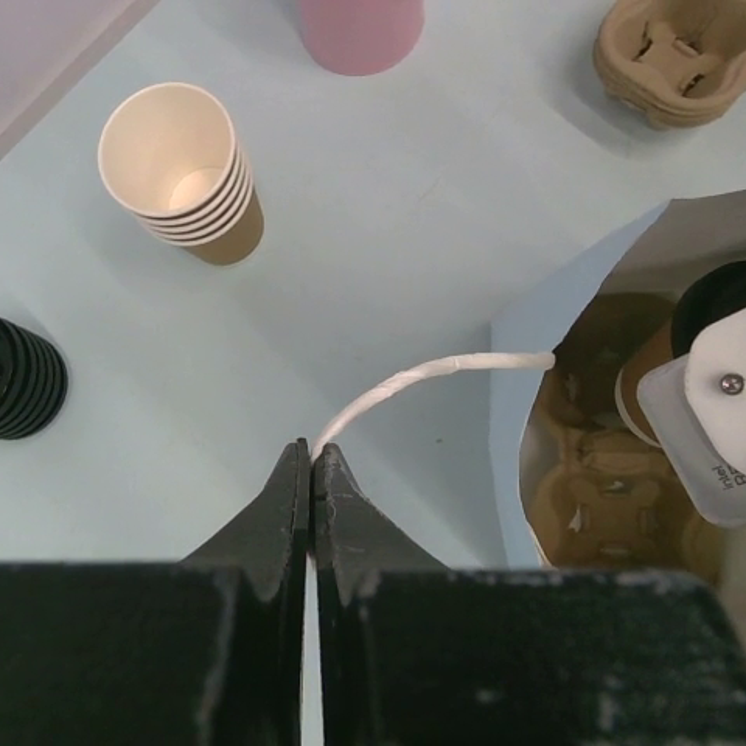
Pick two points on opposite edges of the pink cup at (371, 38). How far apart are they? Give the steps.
Physical size ≈ 9.6 cm
Edges: (302, 38), (418, 38)
Size in pixels = 418 − 302 = 116 px
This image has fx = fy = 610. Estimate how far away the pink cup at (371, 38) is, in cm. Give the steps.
Distance from the camera = focal length × physical size ÷ size in pixels = 610 × 9.6 ÷ 116 = 50.5 cm
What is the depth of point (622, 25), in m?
0.423
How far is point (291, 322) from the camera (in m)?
0.485
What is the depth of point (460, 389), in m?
0.459
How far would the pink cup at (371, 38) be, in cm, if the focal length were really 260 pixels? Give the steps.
Distance from the camera = focal length × physical size ÷ size in pixels = 260 × 9.6 ÷ 116 = 21.5 cm
